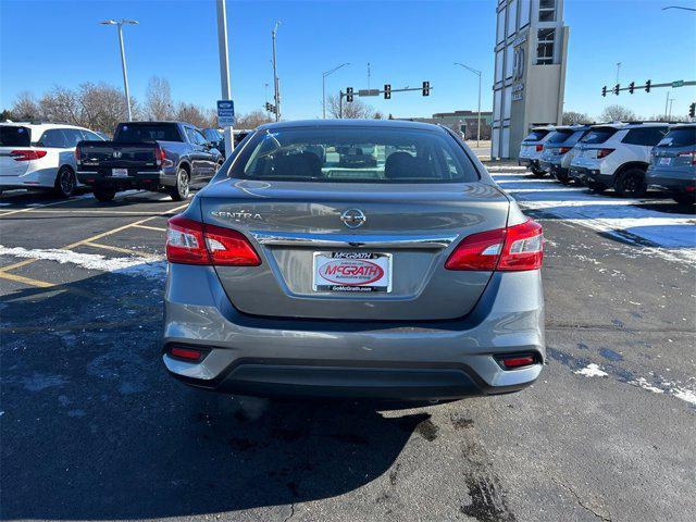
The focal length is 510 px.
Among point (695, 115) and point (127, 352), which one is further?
point (695, 115)

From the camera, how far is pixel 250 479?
244cm

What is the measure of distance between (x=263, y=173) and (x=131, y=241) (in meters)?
5.41

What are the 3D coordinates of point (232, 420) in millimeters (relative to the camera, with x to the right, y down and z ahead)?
(-664, 914, 2939)

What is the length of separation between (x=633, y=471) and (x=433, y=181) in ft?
5.74

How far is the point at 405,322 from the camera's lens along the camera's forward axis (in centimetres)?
222

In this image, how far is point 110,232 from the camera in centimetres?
839

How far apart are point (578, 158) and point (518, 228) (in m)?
13.0

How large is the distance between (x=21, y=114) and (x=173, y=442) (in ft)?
229

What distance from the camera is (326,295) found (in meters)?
2.22

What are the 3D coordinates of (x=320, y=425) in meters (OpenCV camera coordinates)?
(-0.16, 0.93, 2.91)

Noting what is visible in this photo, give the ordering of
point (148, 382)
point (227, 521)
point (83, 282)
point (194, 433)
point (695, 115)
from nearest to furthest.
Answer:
point (227, 521) < point (194, 433) < point (148, 382) < point (83, 282) < point (695, 115)

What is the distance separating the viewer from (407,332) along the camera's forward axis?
219 cm

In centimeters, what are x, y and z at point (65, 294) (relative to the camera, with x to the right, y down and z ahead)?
(-283, 33, 513)

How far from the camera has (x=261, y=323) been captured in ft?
7.29

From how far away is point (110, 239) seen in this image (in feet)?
25.5

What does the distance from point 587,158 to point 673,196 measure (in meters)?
2.61

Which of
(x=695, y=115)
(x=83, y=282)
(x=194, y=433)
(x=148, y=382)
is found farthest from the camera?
(x=695, y=115)

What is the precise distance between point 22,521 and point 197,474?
2.36 ft

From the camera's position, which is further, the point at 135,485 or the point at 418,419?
the point at 418,419

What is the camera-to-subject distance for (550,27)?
3161cm

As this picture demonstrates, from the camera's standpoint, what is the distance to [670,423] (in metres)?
2.92

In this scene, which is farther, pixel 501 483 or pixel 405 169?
pixel 405 169
